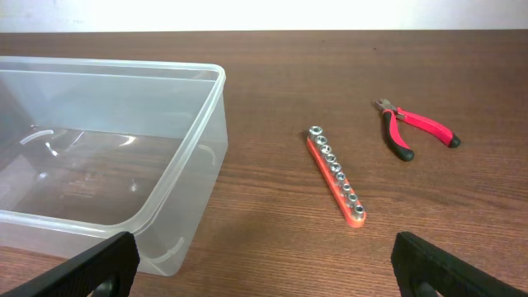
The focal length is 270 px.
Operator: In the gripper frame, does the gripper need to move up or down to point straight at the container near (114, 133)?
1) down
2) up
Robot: 1)
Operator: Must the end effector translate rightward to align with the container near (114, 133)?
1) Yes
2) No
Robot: 2)
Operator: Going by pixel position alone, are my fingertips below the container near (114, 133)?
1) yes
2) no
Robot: 1)
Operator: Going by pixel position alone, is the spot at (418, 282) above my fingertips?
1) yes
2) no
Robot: 2)
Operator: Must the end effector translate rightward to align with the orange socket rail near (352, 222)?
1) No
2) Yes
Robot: 2)
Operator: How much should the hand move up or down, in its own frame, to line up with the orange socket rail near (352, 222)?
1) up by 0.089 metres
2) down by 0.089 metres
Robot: 2)
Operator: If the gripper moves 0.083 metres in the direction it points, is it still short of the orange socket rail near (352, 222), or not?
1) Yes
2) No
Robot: 1)
